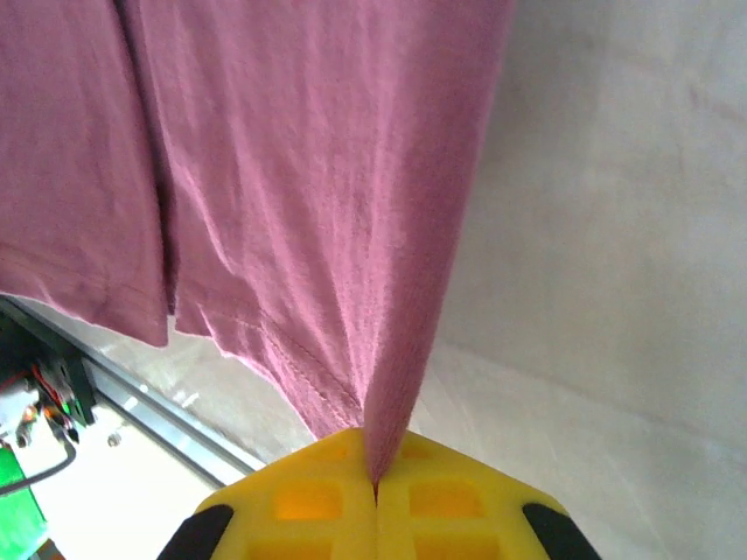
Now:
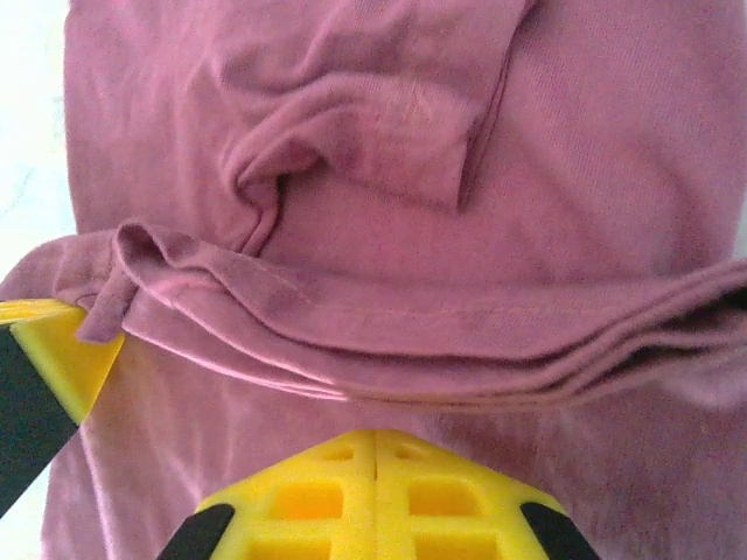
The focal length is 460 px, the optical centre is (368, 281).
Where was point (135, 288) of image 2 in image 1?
out of view
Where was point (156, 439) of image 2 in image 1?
out of view
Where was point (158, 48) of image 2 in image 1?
out of view
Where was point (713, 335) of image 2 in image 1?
out of view
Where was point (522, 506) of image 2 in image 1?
on the gripper
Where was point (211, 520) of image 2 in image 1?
on the gripper
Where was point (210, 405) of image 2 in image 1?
out of view
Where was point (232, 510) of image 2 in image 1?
on the gripper
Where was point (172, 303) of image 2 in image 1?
out of view
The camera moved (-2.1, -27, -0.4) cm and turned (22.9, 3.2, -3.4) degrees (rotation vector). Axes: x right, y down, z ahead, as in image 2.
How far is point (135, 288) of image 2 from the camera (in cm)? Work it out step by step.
Same point in image 1: out of view, so can't triangulate
Estimated depth ~ 13.4 cm
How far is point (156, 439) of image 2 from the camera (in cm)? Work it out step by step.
Same point in image 1: out of view, so can't triangulate
Estimated depth ~ 15.6 cm
